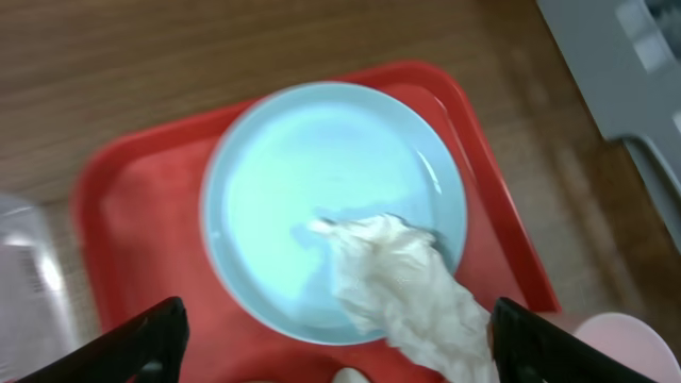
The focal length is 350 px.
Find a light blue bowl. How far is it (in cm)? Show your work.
Position in the image: (332, 154)
Opposite edges: (235, 297), (424, 121)
Span in the image = sqrt((424 - 235)**2 + (297 - 121)**2) = 258 px
Actual span ~ 18.5 cm
Distance = focal length * actual span / span in the image = 350 * 18.5 / 258 = 25.1 cm
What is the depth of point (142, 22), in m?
0.27
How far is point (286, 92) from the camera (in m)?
0.25
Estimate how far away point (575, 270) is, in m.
0.28
